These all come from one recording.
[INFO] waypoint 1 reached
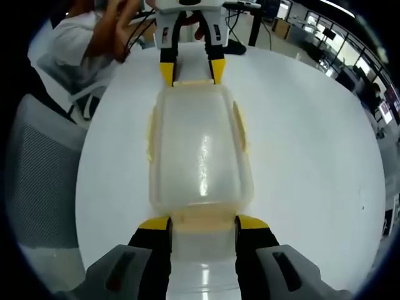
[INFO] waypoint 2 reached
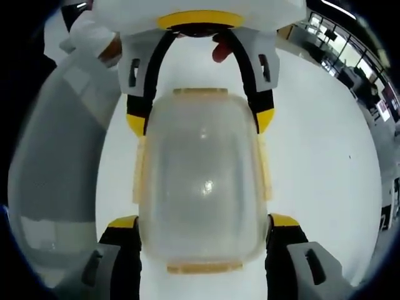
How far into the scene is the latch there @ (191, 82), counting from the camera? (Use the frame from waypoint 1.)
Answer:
~19 centimeters
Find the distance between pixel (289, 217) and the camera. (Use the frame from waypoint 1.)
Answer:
~13 centimeters
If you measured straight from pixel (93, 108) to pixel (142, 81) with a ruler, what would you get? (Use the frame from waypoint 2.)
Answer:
~25 centimeters
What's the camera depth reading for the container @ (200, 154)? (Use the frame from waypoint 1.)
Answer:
~15 centimeters
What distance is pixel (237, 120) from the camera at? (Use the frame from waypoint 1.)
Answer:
~17 centimeters
